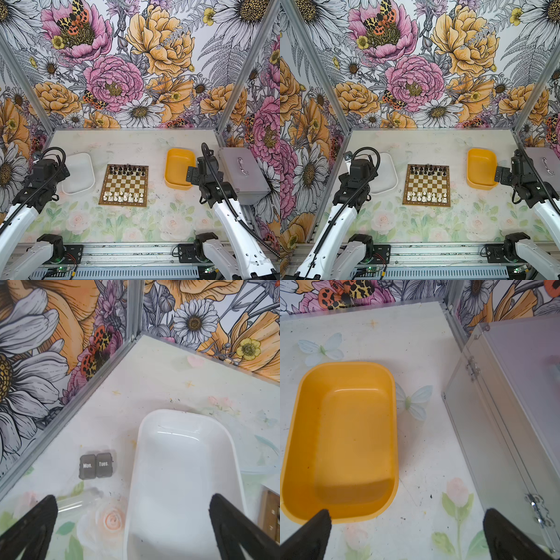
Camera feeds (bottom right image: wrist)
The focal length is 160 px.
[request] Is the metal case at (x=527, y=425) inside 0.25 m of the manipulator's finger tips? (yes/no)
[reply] Yes.
